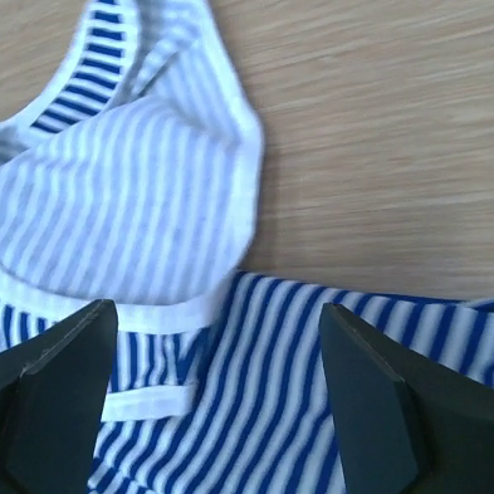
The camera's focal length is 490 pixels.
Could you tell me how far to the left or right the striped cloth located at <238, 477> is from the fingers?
Right 0.8 centimetres.
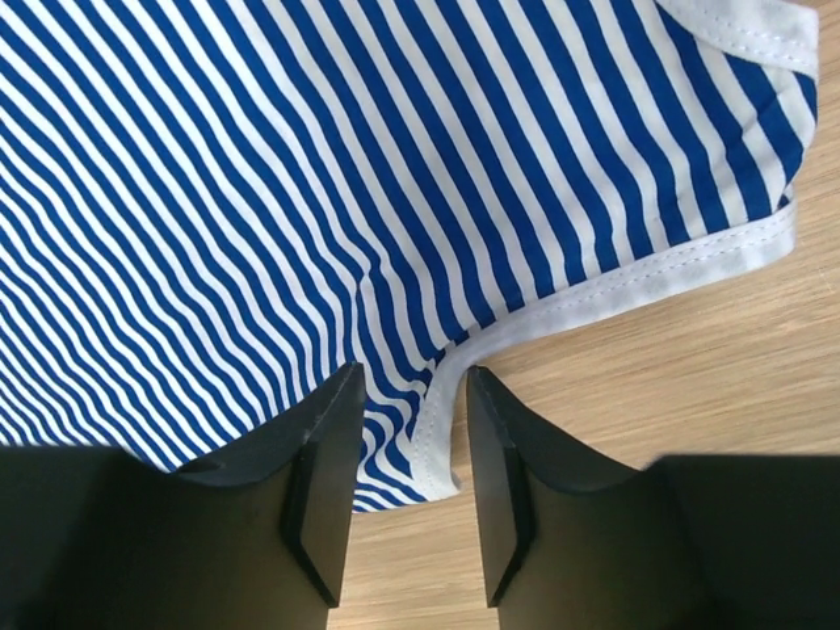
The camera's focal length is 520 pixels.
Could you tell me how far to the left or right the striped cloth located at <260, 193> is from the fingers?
Left 4.8 centimetres.
